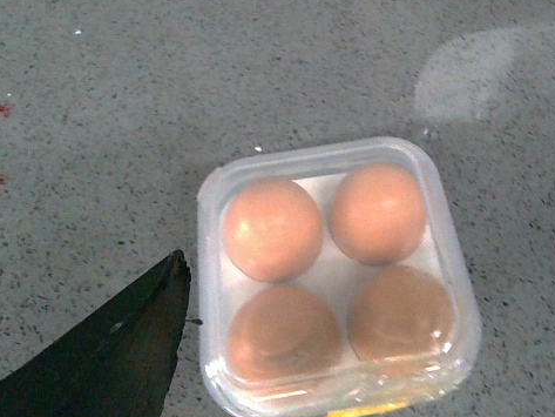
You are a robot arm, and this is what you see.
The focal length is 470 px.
How wide is the egg at 273,228, for grasping purposes, in mm?
approximately 39 millimeters
